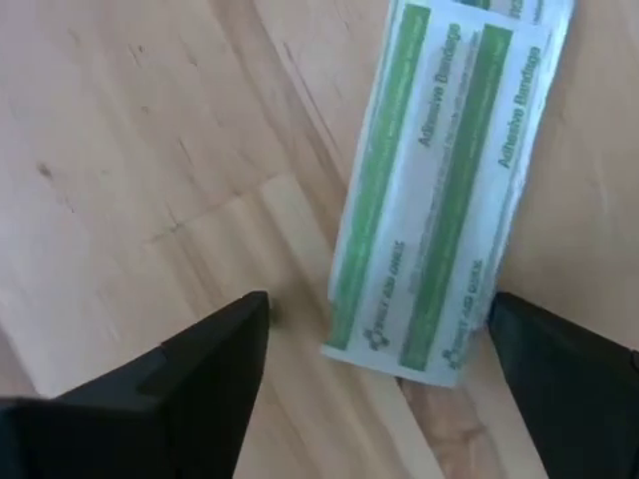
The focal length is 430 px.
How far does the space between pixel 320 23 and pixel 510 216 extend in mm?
65

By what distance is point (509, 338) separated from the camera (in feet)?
0.31

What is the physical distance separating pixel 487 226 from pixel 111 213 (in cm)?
9.3

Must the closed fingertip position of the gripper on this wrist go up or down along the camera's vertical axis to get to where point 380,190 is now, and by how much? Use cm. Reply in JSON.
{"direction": "up", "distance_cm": 3.2}

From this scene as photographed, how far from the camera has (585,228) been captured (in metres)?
0.10

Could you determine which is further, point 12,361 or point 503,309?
point 12,361

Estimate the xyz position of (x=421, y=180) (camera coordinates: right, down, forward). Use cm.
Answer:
(2.5, -1.4, 10.2)

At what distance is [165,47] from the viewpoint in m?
0.11

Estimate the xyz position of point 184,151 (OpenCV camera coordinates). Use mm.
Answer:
(-33, -22, 109)

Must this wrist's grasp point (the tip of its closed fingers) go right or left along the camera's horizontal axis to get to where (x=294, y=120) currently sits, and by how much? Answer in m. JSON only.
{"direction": "left", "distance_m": 0.024}

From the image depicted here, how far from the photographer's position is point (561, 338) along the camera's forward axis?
0.08 m

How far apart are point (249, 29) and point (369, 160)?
4.2 cm

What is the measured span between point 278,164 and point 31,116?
2.47 inches

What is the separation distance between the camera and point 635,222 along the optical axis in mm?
99

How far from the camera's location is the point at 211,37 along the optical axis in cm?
10.5

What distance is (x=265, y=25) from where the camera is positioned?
0.10 meters

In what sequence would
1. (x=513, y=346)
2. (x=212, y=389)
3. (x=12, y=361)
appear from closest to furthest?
(x=212, y=389) → (x=513, y=346) → (x=12, y=361)

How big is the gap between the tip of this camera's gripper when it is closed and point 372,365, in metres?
0.01

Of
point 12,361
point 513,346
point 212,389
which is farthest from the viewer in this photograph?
point 12,361

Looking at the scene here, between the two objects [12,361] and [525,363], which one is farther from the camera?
[12,361]

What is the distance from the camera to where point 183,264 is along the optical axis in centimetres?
11.1

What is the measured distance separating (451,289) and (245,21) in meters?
0.08

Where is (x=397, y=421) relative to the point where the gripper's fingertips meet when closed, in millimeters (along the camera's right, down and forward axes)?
(2, 27, 1)

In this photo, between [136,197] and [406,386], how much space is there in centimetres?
8.3

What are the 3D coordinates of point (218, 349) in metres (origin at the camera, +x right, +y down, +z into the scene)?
(-0.017, 0.019, 0.075)

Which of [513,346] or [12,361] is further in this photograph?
[12,361]

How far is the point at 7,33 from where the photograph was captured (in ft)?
0.36
